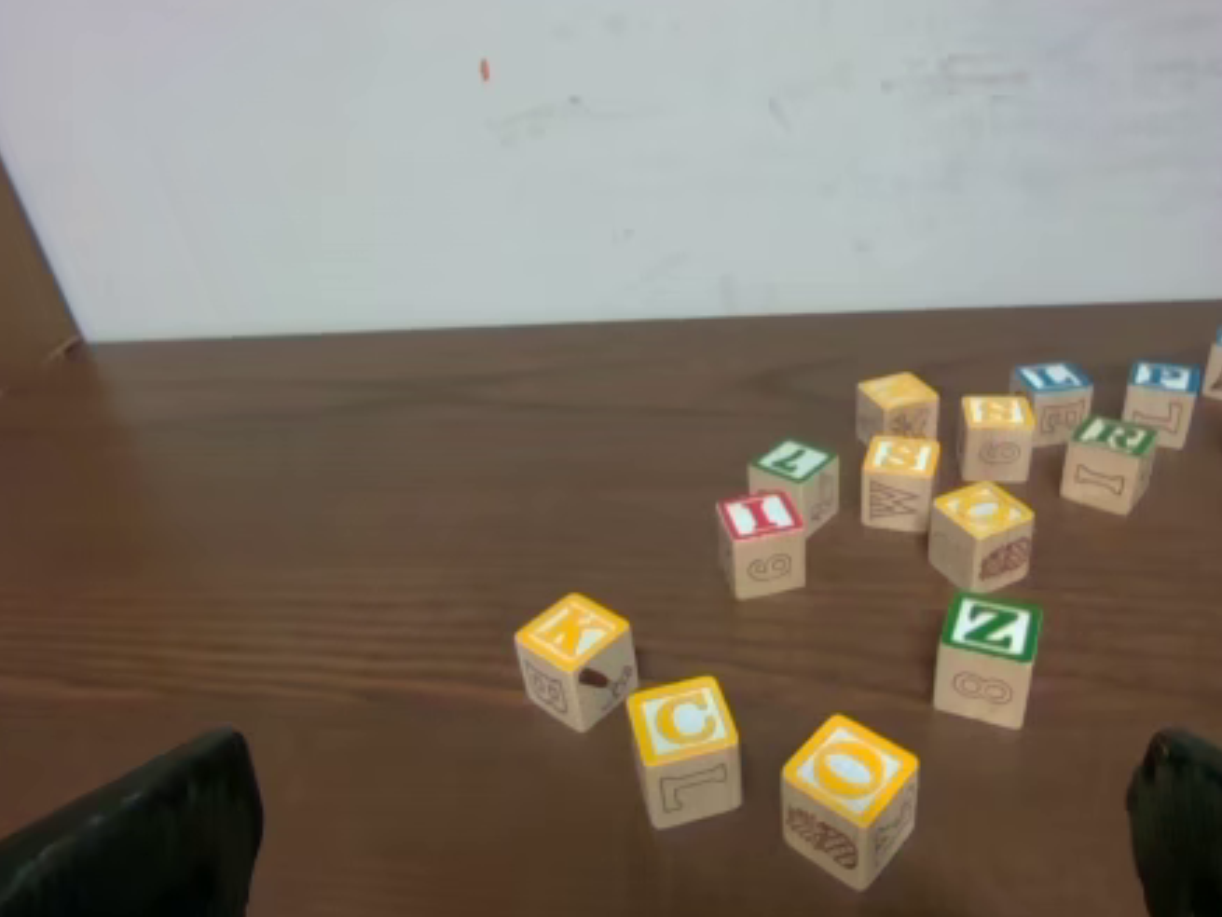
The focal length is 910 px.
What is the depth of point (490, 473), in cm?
47.0
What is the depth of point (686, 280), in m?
0.610
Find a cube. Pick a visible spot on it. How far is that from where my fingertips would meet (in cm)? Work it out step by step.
Where the fingertips would meet: at (677, 786), depth ~ 9.5 cm
Cube: at (851, 784), depth ~ 25.3 cm
Ahead = object depth - fingertip depth = 25.3 - 9.5 = 15.8 cm
Right of the fingertips ~ 4.7 cm
Down from the fingertips ~ 5.5 cm
Straight-line distance = sqrt(ahead**2 + right**2 + down**2) = sqrt(15.8**2 + 4.7**2 + 5.5**2) = 17.4 cm
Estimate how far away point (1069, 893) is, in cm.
25.1
